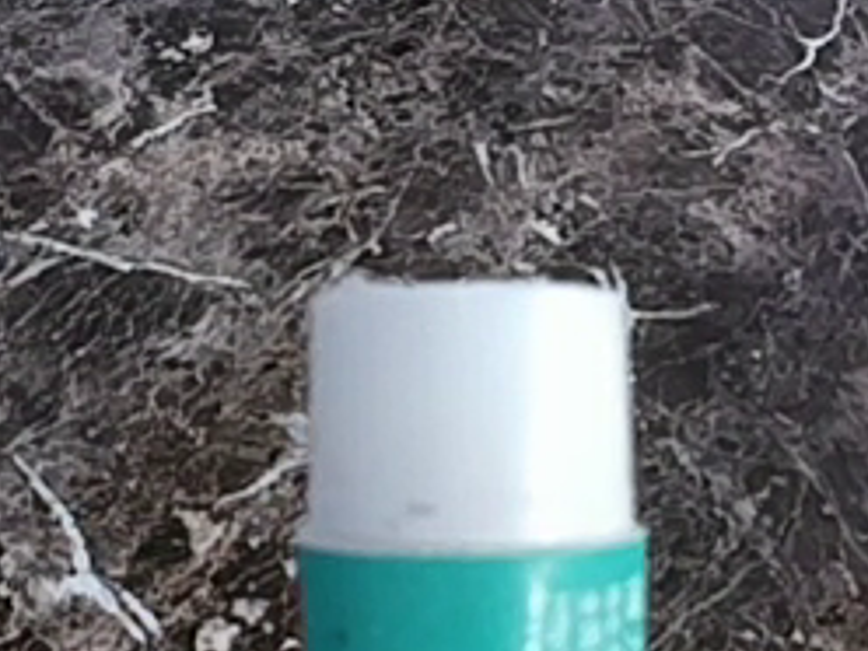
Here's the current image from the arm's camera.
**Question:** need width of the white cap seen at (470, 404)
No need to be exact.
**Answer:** Approximately 21 millimeters

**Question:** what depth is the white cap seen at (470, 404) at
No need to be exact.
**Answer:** Approximately 72 millimeters

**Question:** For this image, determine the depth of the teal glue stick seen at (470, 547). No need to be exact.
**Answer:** Approximately 71 millimeters

